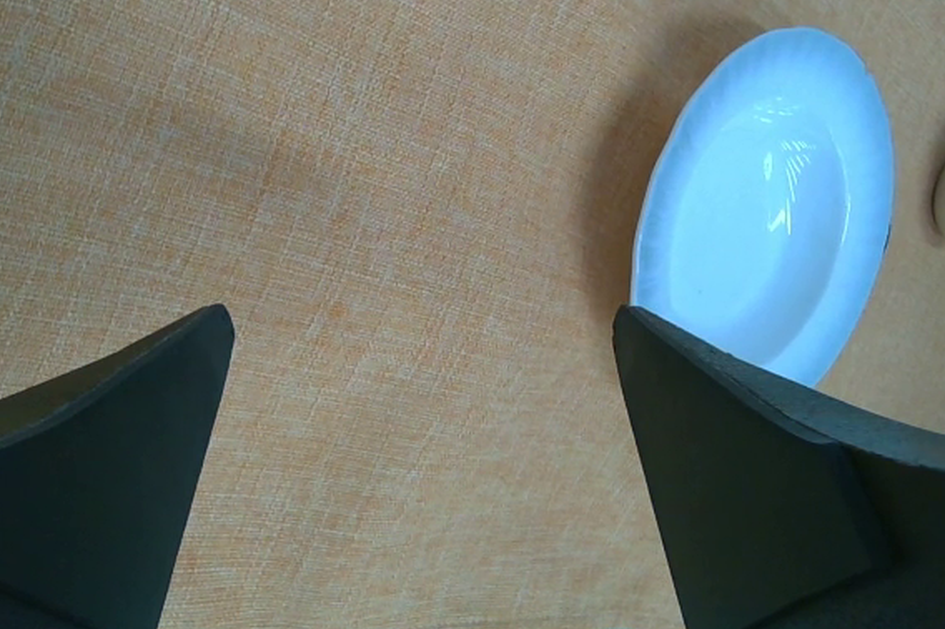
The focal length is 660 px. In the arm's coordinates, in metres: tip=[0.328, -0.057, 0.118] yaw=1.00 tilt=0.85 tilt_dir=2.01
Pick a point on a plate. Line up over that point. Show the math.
Plate: pixel (764, 222)
Going straight down, the gripper lands at: (278, 248)
Error right in the image ≈ 0.267 m
Error up in the image ≈ -0.011 m (measured in the arm's xy plane; from this camera angle, the point appears above the landing spot)
Image right, in the arm's axes = (cos(yaw), sin(yaw)) = (cos(1.00), sin(1.00)) = (0.540, 0.841)
Image up, in the arm's axes = (-sin(yaw), cos(yaw)) = (-0.841, 0.540)
Move = error right × image right + error up × image up = 0.267 × (0.540, 0.841) + (-0.011) × (-0.841, 0.540) = (0.153, 0.219) m
New position = tip + move = (0.328, -0.057) + (0.153, 0.219) = (0.481, 0.162) m
Length of the move = √(0.153² + 0.219²) = 0.267 m
Lined up before the move (within 0.02 m)? 0.267 ≥ 0.02, so no
